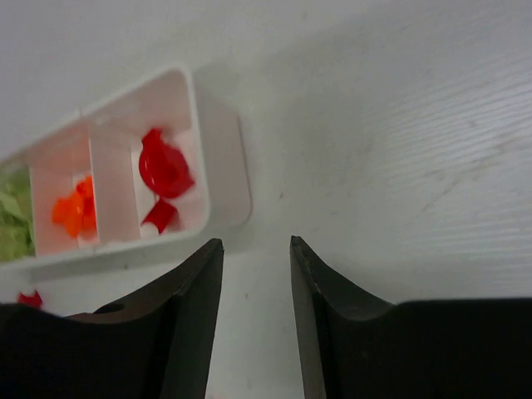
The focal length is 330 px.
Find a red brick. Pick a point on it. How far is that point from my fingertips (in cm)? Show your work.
Where the fingertips would meet: pixel (256, 244), depth ≈ 14.9 cm
Red brick: pixel (30, 298), depth ≈ 34.3 cm
Ahead = object depth - fingertip depth = 34.3 - 14.9 = 19.4 cm
Right of the fingertips ≈ -24.5 cm
Down from the fingertips ≈ 8.2 cm
Total distance = sqrt(ahead^2 + right^2 + down^2) = sqrt(19.4^2 + (-24.5)^2 + 8.2^2) = 32.3 cm
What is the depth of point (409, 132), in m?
0.178
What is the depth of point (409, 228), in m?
0.177
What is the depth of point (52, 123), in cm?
34.6
